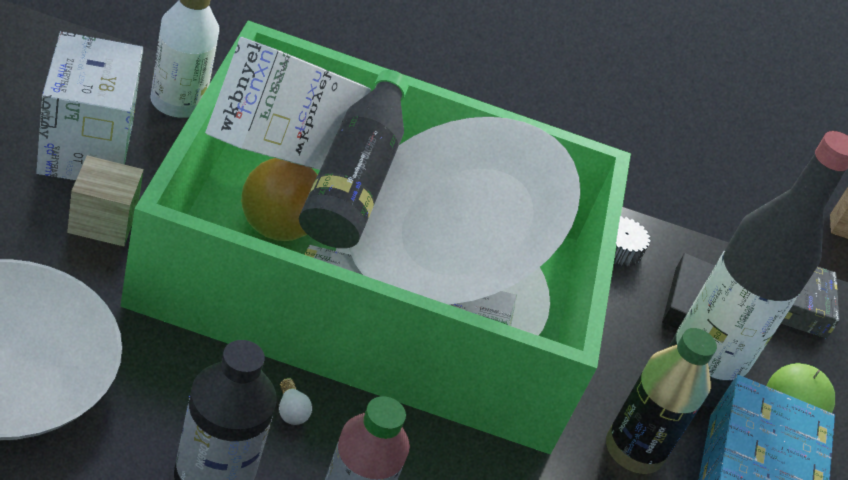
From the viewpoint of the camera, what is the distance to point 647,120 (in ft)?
10.352

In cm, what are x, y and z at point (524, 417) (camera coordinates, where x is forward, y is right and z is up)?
(113.2, 8.7, -15.3)

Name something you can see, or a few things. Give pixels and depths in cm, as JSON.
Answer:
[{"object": "box", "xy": [87, 104], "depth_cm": 118.2}, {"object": "bottle", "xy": [227, 417], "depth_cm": 95.6}]

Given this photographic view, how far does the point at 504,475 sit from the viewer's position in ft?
3.694

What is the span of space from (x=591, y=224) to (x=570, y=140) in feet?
0.282

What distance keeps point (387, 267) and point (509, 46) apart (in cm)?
214.8

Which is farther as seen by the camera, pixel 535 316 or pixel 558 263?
pixel 558 263

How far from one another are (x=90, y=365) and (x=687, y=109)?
2386 millimetres

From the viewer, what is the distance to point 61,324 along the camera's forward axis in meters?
1.100

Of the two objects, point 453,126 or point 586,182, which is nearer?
point 453,126

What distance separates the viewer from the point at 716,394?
1.236 m

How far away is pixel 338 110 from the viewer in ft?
3.907

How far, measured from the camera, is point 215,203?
4.159 ft

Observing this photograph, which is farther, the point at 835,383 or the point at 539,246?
the point at 835,383

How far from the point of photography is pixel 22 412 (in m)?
1.041

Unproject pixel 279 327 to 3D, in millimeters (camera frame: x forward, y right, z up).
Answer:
(1124, -124, -75)

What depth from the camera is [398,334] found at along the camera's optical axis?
1099 mm

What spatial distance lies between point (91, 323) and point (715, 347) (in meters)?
0.519
